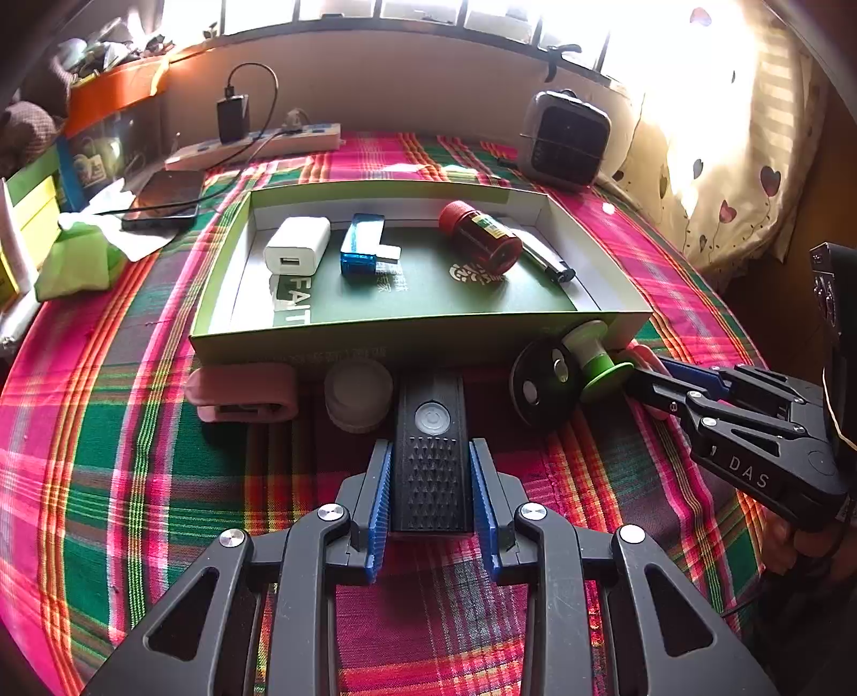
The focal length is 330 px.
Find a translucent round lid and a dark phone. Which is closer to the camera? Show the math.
Translucent round lid: pixel (358, 394), depth: about 12.5 cm
Dark phone: pixel (166, 201), depth: about 20.6 cm
Comparison: 12.5 < 20.6
Closer: translucent round lid
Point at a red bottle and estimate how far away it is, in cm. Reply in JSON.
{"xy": [480, 244], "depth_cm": 19.3}
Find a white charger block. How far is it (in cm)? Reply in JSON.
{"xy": [298, 250], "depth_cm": 17.1}
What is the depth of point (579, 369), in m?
0.152
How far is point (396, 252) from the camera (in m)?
0.193
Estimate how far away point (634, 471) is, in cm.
13.8
